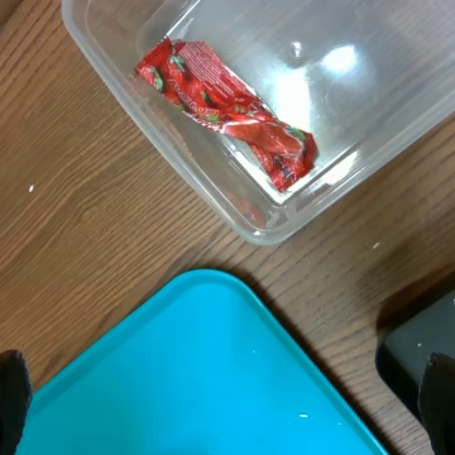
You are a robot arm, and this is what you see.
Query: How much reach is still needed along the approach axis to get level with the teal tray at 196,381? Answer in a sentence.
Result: That'd be 19.5 centimetres.
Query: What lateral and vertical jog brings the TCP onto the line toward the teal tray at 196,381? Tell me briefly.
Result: Roughly 2.4 centimetres to the left and 19.8 centimetres down.
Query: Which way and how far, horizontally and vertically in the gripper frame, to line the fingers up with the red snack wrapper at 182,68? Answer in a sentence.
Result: To line the gripper up with the red snack wrapper at 182,68 in its own frame, it should move 2.8 centimetres to the left and 5.3 centimetres up.
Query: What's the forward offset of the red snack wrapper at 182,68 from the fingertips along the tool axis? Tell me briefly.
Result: 21.9 centimetres.
